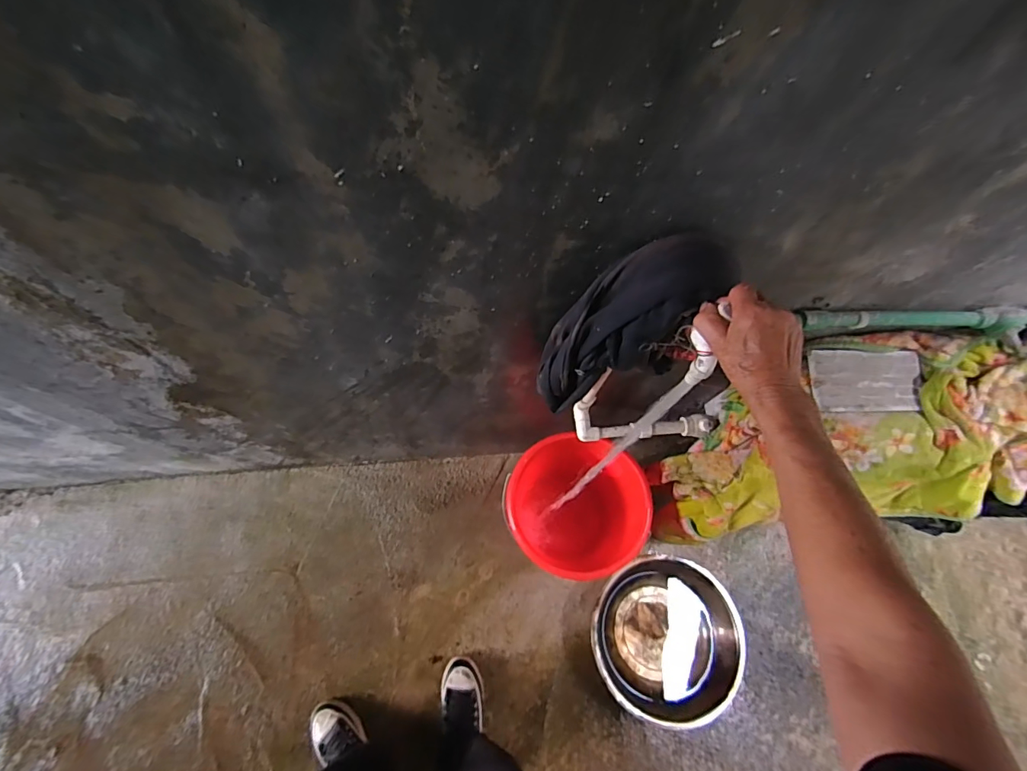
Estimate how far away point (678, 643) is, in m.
1.050
